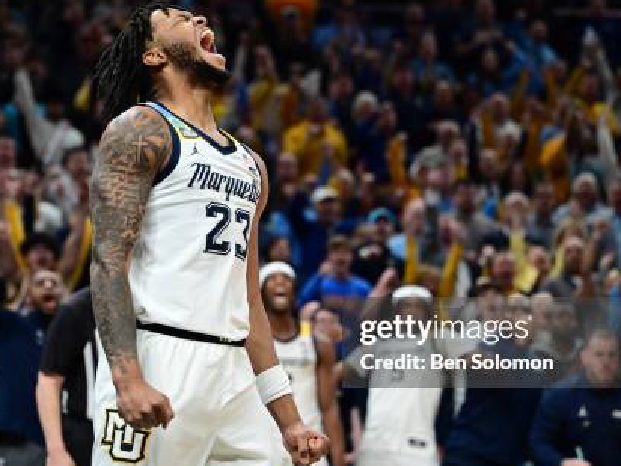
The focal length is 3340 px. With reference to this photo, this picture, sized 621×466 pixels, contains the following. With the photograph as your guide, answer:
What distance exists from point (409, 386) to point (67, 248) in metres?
4.30

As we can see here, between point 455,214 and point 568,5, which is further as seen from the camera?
point 568,5

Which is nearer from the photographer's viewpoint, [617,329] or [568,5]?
[617,329]

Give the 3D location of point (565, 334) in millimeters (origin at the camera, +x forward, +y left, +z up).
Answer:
(20463, -1563, -618)

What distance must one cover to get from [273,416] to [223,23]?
25.9 meters

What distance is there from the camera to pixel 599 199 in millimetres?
29966

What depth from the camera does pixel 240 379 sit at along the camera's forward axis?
32.7ft

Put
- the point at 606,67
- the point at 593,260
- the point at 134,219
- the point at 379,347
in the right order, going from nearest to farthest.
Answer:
the point at 134,219 < the point at 379,347 < the point at 593,260 < the point at 606,67

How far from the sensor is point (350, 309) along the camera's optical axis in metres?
19.6

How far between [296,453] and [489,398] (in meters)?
10.3

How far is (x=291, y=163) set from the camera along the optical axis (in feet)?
93.7

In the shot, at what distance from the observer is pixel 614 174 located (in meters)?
31.4

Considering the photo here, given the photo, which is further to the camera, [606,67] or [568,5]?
[568,5]

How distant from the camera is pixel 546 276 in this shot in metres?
25.6

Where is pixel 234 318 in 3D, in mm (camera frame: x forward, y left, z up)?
(9997, 228, -257)

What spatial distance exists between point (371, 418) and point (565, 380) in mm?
1756

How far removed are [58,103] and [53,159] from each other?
0.84 m

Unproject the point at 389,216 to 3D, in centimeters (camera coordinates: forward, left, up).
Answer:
(2809, -66, 14)

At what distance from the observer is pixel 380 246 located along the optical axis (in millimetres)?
26214

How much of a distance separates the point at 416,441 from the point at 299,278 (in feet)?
20.1

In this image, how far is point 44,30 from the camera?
35465 millimetres

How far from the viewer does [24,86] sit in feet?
103

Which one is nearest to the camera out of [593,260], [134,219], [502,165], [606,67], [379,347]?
[134,219]
